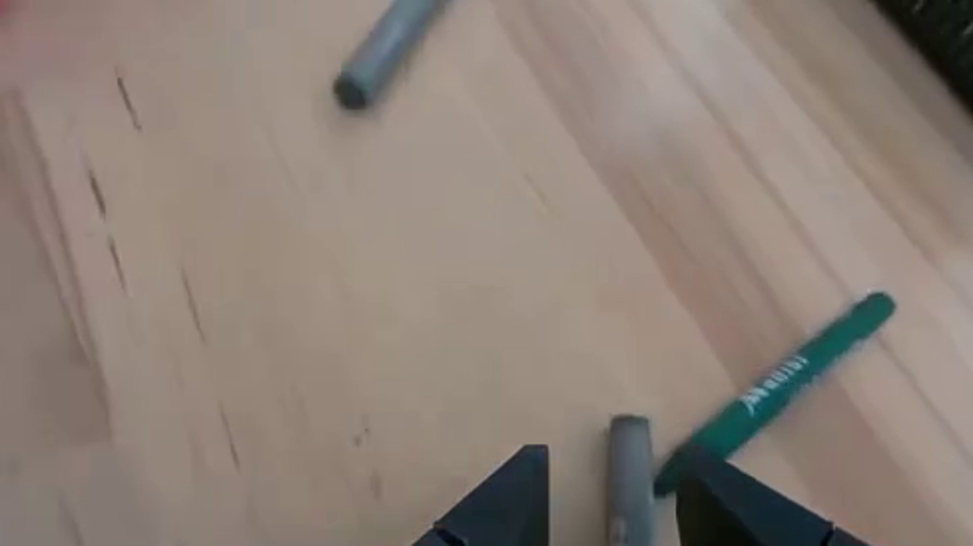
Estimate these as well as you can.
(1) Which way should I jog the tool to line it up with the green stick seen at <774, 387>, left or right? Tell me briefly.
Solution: Should be right.
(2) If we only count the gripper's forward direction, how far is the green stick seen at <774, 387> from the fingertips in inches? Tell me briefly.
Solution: Still 1.3 inches.
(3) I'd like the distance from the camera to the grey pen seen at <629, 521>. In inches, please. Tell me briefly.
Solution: Approximately 4.6 inches.
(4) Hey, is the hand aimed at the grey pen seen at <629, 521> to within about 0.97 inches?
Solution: yes
